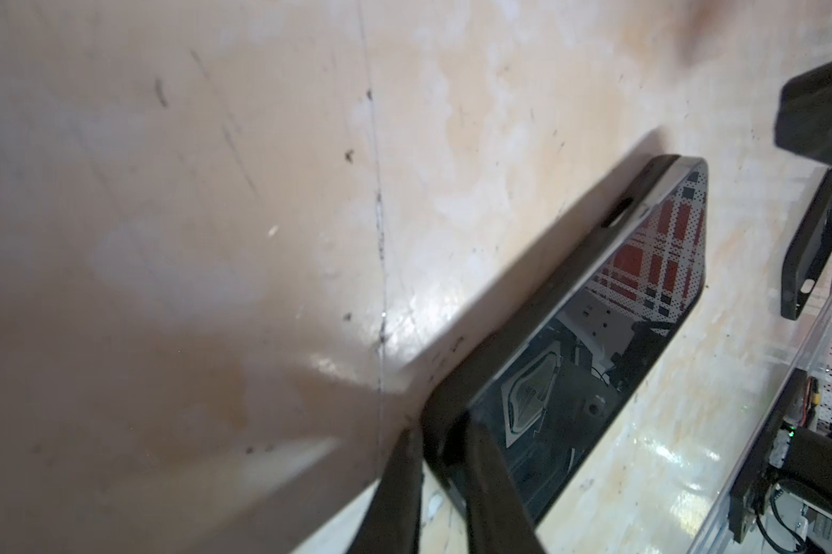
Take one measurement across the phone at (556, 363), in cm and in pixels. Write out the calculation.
Actual span ≈ 14.7 cm
Endpoints: (453, 500), (706, 165)
Span in the image = √((706 − 453)² + (500 − 165)²) = 420 px
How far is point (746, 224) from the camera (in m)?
0.24
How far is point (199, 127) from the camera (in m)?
0.06
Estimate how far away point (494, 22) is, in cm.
9.2
